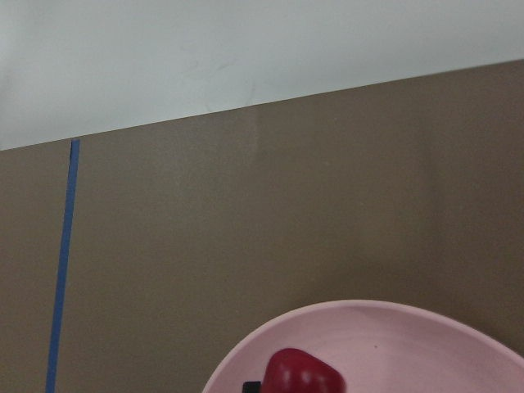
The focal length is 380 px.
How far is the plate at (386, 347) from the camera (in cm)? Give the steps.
Actual size ≈ 12.3 cm
Opposite edges: (236, 346), (504, 346)
Size in the image = 504 − 236 = 268 px
Distance = focal length × actual size / size in the image = 380 × 12.3 / 268 = 17.4 cm
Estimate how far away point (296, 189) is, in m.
0.24
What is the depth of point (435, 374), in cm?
18.4
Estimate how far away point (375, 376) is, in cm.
19.6
